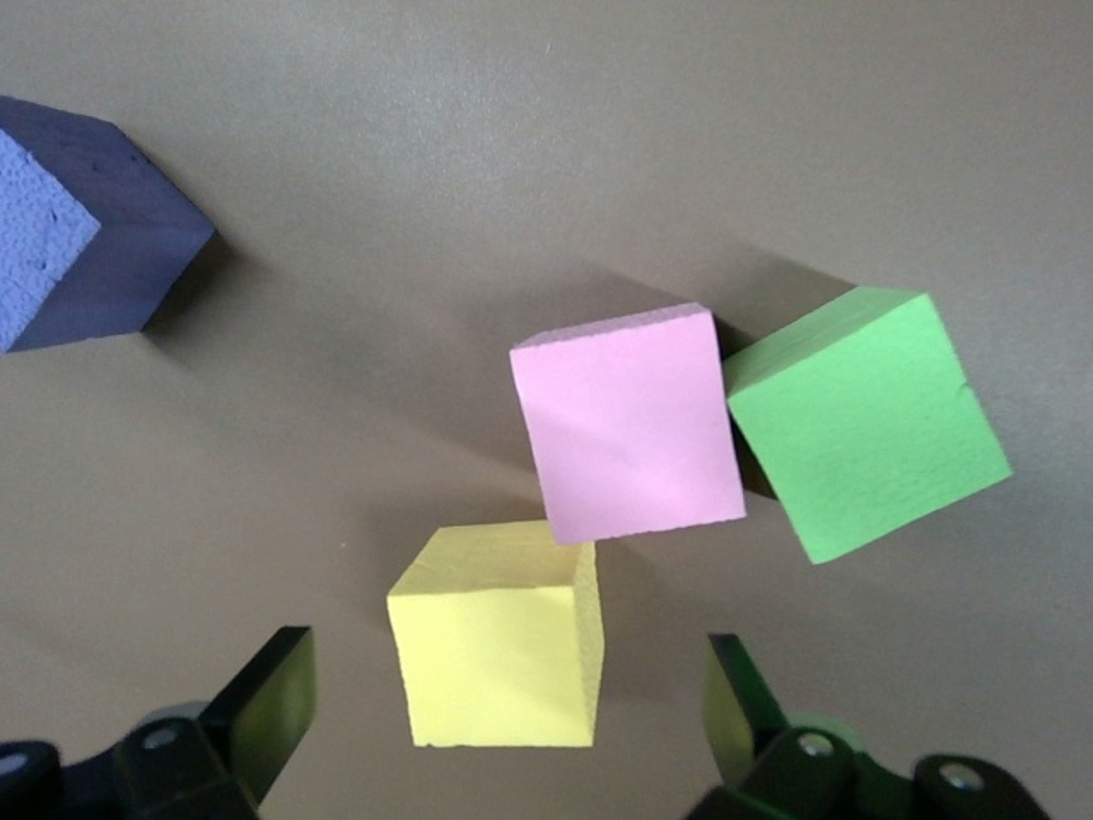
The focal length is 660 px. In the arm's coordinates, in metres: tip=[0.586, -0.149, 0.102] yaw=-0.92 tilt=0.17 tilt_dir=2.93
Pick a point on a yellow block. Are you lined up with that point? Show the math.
Yellow block: at (496, 607)
Going straight down, the gripper lands at: (541, 574)
Gap right in the image ≈ -0.015 m
Gap up in the image ≈ -0.010 m
Image right, in the arm's axes = (cos(yaw), sin(yaw)) = (cos(-0.92), sin(-0.92)) = (0.606, -0.796)
Image up, in the arm's axes = (-sin(yaw), cos(yaw)) = (0.796, 0.606)
Move = gap right × image right + gap up × image up = -0.015 × (0.606, -0.796) + (-0.010) × (0.796, 0.606) = (-0.017, 0.006) m
New position = tip + move = (0.586, -0.149) + (-0.017, 0.006) = (0.569, -0.143) m
Distance to move = √((-0.017)² + 0.006²) = 0.018 m
Lined up (within 0.02 m)? 0.018 < 0.02, so yes
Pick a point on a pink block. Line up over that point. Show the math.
Pink block: at (620, 393)
Going straight down, the gripper lands at: (541, 574)
Gap right in the image ≈ 0.026 m
Gap up in the image ≈ 0.061 m
Image right, in the arm's axes = (cos(yaw), sin(yaw)) = (cos(-0.92), sin(-0.92)) = (0.606, -0.796)
Image up, in the arm's axes = (-sin(yaw), cos(yaw)) = (0.796, 0.606)
Move = gap right × image right + gap up × image up = 0.026 × (0.606, -0.796) + 0.061 × (0.796, 0.606) = (0.064, 0.016) m
New position = tip + move = (0.586, -0.149) + (0.064, 0.016) = (0.650, -0.133) m
Distance to move = √(0.064² + 0.016²) = 0.066 m
Already lined up (within 0.02 m)? 0.066 ≥ 0.02, so no
